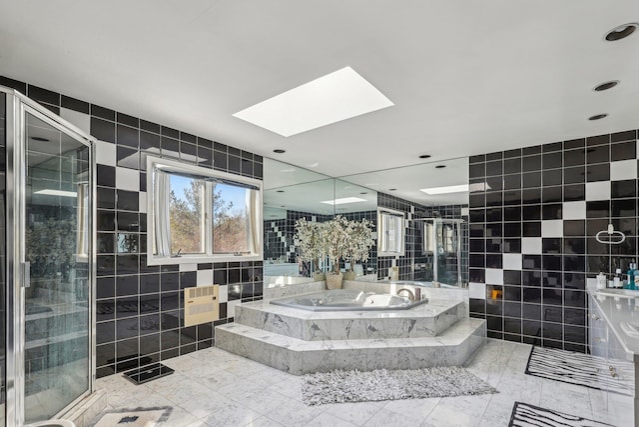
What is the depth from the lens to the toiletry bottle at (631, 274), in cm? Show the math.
Edges: (632, 262), (630, 289)
True span parallel to the image plane ≈ 24.6 cm
Span in pixels = √((632 - 630)² + (289 - 262)²) = 27 px
Focal length ≈ 330 px
Distance from the camera = focal length × true span / span in pixels = 330 × 24.6 / 27 = 300.7 cm
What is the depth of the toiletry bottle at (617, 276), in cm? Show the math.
Edges: (616, 268), (618, 288)
True span parallel to the image plane ≈ 18.7 cm
Span in pixels = √((618 - 616)² + (288 - 268)²) = 20 px
Distance from the camera = focal length × true span / span in pixels = 330 × 18.7 / 20 = 308.6 cm
